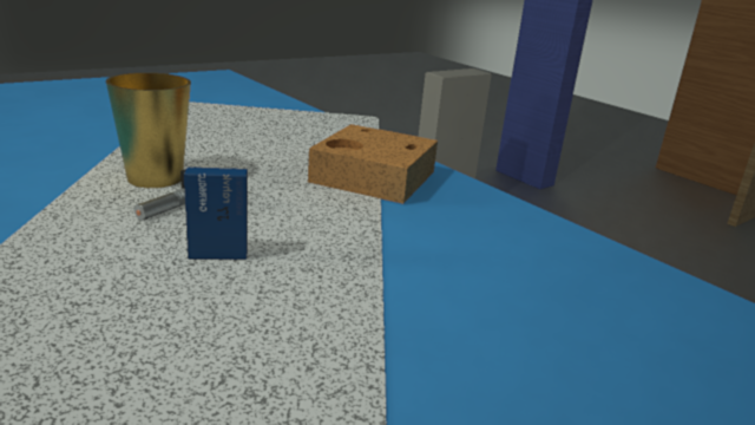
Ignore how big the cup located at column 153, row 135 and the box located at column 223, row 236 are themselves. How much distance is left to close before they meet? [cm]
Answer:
12.6 centimetres.
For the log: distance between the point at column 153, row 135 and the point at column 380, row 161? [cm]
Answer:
21.1 centimetres.
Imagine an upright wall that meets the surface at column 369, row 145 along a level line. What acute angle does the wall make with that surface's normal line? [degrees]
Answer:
0 deg.
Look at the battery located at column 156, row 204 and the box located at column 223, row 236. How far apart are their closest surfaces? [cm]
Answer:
6.6 centimetres.
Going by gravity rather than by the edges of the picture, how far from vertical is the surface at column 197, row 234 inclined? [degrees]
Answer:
0 deg.
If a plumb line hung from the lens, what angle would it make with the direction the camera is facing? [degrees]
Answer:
66 deg.
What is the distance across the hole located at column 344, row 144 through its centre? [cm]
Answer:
3.9 centimetres.
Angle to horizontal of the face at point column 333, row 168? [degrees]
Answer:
90 deg.
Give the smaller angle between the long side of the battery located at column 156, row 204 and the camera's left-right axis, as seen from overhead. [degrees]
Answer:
58 deg.
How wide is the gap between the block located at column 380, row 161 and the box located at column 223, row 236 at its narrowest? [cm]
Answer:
15.9 centimetres.
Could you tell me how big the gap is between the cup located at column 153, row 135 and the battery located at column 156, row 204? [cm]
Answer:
3.6 centimetres.
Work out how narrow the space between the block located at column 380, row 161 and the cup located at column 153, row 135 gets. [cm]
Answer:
11.8 centimetres.
